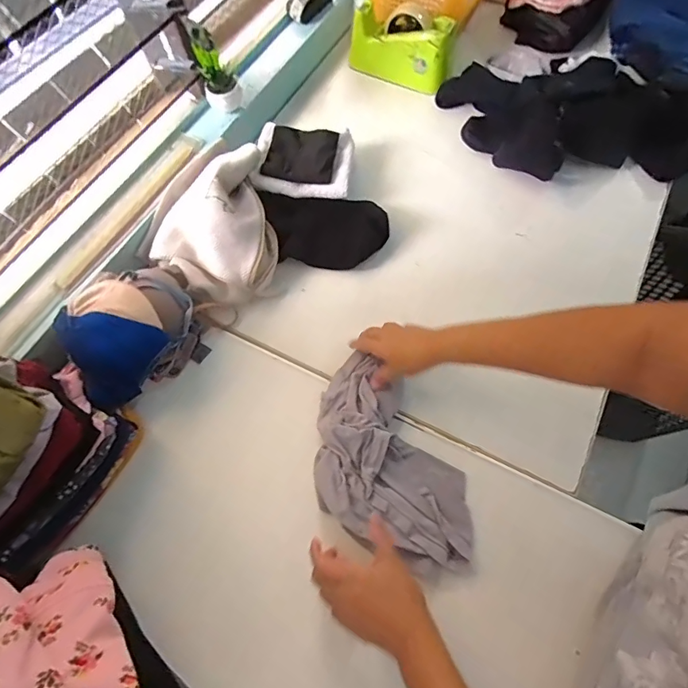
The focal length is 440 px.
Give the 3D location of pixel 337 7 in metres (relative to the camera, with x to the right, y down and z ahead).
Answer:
(-0.013, -0.682, 0.885)

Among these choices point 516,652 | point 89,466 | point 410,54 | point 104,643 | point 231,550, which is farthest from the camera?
point 410,54

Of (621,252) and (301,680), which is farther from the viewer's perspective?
(621,252)

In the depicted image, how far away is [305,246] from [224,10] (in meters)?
0.526

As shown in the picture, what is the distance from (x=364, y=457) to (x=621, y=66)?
2.605ft

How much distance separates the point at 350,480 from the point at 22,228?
60.0 cm

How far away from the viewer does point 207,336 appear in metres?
0.633

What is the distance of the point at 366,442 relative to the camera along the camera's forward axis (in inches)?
20.54

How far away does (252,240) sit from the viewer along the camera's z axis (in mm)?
640

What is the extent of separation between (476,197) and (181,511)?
2.130 ft

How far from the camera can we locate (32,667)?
335mm

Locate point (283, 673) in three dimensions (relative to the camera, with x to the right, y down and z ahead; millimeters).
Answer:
(-75, 406, 538)

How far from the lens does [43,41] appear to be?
583mm

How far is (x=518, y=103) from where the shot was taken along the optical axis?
2.447ft

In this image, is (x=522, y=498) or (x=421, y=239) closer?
(x=522, y=498)

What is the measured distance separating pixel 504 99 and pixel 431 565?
2.519ft

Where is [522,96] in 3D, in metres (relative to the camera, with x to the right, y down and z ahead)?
(0.304, -0.422, 0.744)

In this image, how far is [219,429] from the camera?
1.989 feet

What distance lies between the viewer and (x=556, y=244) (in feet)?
2.249

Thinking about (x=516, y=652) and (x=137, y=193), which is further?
(x=137, y=193)

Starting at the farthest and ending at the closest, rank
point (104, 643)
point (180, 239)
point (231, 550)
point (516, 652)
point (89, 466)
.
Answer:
point (180, 239) > point (231, 550) > point (89, 466) > point (516, 652) > point (104, 643)

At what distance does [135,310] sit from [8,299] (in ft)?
0.797

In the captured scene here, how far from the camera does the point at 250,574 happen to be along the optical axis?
586 millimetres
